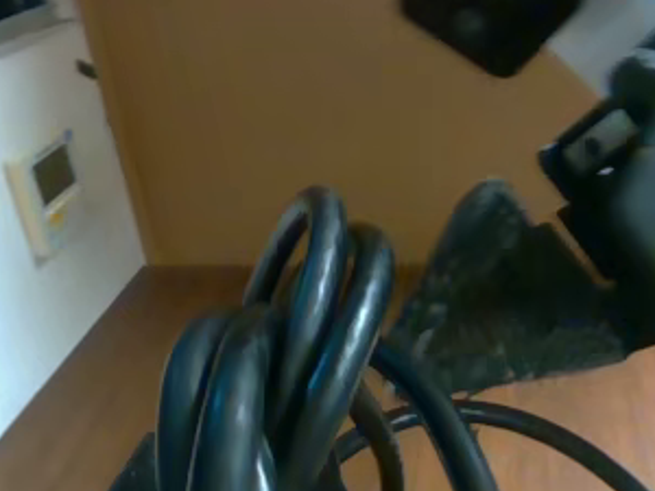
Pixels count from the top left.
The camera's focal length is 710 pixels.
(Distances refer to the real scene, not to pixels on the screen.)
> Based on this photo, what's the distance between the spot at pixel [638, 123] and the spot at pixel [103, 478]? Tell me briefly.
Close to 61.9 centimeters.
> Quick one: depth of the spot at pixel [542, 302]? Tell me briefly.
Depth: 22.1 centimeters.
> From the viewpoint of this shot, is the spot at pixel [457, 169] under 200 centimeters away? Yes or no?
Yes
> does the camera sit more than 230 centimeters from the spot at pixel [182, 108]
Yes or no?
No
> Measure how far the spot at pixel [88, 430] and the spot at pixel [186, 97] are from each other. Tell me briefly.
44.7 centimeters or so.
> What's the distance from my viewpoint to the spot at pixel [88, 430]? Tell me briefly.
73.6 centimeters from the camera.
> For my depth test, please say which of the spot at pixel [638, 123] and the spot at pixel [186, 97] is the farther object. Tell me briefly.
Looks like the spot at pixel [186, 97].
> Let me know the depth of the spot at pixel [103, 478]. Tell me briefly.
Estimated at 66.9 centimeters.
